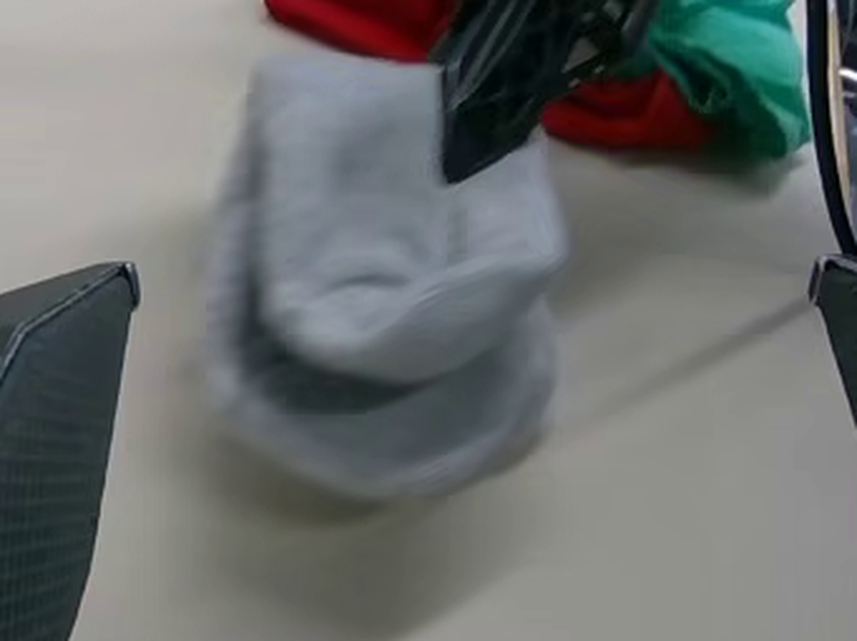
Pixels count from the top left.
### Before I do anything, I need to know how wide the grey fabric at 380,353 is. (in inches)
2.8

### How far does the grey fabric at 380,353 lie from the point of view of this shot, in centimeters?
18.9

